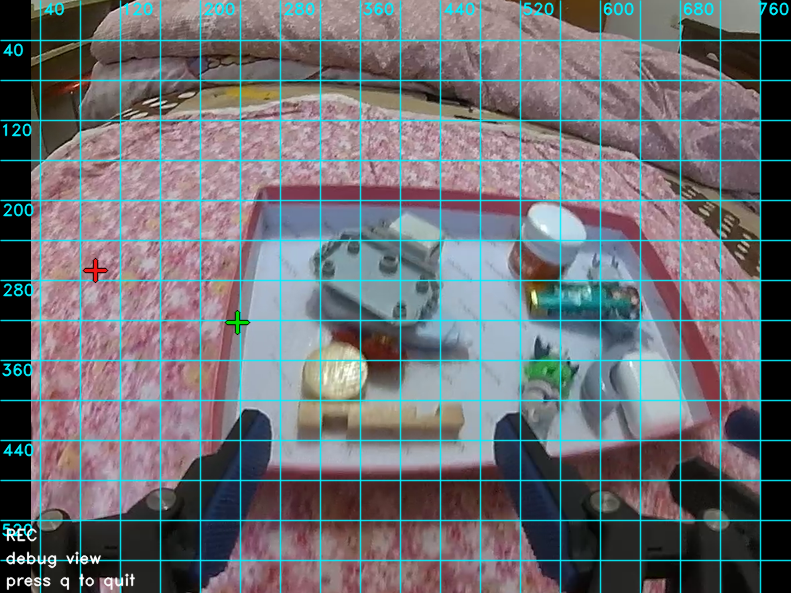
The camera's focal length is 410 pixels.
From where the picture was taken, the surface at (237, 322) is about 192 mm away.
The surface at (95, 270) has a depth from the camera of 212 mm.
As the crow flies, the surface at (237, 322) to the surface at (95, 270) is 119 mm.
